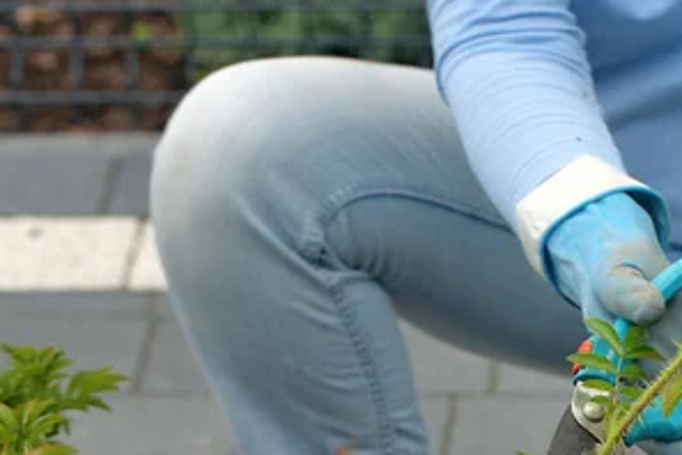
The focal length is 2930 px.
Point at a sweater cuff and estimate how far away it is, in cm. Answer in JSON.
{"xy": [577, 198], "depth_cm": 182.3}
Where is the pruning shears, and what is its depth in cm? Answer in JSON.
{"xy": [653, 419], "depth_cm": 172.5}
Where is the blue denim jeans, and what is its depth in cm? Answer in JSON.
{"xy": [428, 251], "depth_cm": 212.3}
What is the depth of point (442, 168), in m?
2.13
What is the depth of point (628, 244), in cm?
177.0
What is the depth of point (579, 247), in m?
1.80
